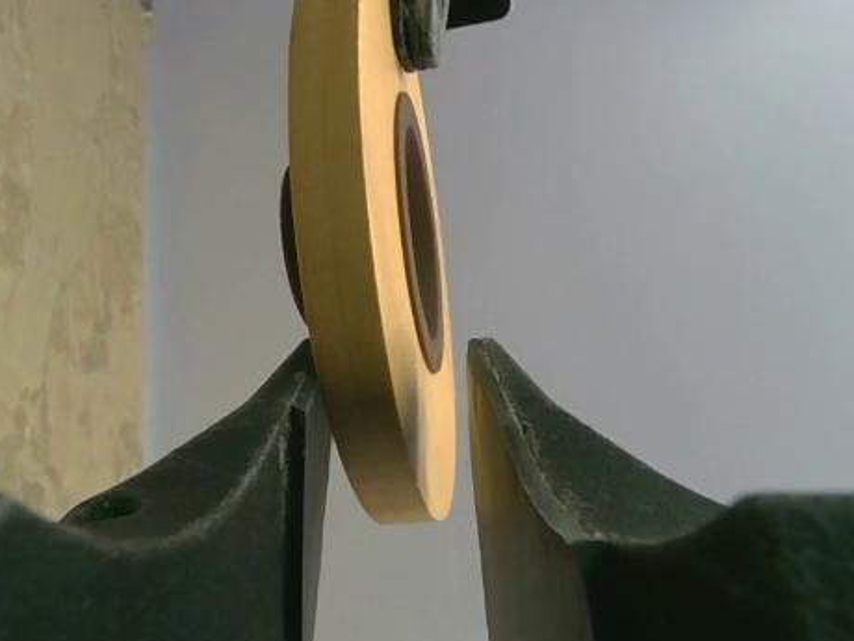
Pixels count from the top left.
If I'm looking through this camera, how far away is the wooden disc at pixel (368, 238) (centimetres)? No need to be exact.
12

